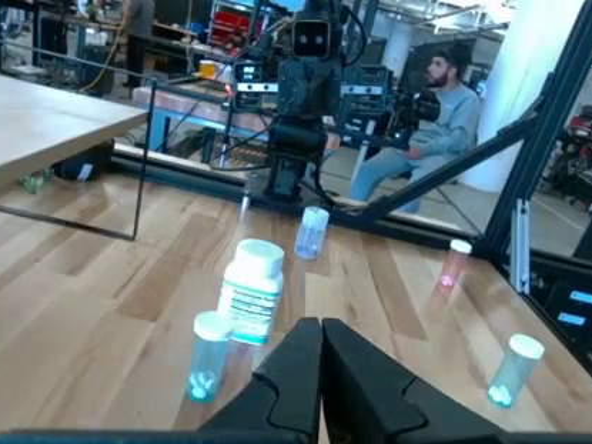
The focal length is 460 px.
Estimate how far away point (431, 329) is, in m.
0.50
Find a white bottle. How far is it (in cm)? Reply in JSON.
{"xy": [251, 284], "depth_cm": 37.6}
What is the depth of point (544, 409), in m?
0.41
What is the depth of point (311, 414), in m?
0.06
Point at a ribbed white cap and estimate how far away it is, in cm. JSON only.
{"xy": [258, 254], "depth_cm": 37.5}
